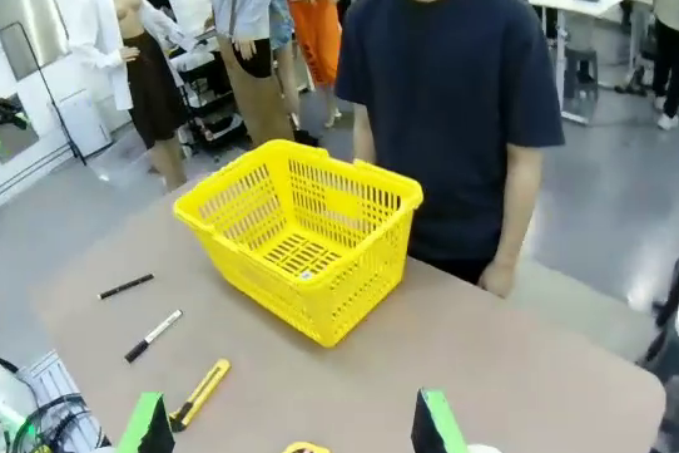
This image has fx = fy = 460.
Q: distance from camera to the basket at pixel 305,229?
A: 917 mm.
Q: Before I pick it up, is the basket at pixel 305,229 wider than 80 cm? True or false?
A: False.
